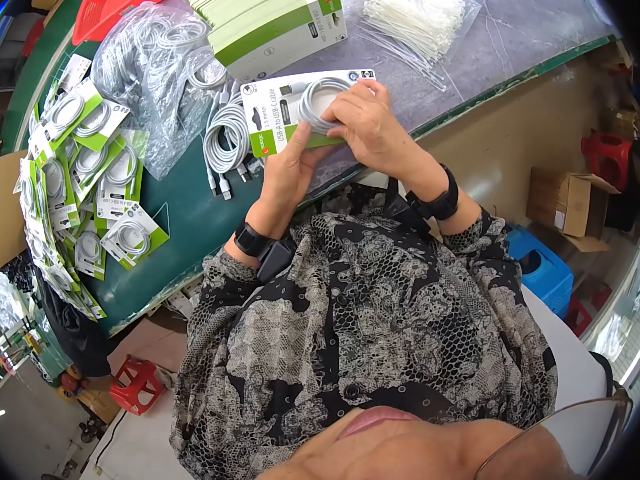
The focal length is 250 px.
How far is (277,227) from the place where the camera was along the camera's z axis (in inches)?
13.31

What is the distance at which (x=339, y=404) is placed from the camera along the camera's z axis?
0.521ft

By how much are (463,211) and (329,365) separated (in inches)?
9.52

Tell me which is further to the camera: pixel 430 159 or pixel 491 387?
pixel 430 159

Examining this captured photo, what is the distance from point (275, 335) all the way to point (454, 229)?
0.257m

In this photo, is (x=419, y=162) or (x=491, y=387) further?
(x=419, y=162)

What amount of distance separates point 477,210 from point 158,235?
53.6 cm

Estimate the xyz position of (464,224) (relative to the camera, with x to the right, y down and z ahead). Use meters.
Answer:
(0.191, -0.019, 0.283)

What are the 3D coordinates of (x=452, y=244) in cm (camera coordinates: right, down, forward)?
(19.2, 0.7, 31.9)

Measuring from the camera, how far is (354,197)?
42.9 cm

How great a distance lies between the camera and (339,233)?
31.0 centimetres

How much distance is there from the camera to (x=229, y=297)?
0.333 metres

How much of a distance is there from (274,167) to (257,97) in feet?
0.312

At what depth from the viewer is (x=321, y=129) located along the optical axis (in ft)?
0.927

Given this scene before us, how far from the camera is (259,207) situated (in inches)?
12.21

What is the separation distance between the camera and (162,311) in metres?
0.919

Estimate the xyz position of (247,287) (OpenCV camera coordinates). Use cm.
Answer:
(-10.7, 7.1, 34.8)

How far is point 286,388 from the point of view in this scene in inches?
6.72

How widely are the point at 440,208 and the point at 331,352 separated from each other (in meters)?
0.210

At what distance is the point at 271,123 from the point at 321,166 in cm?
10.6
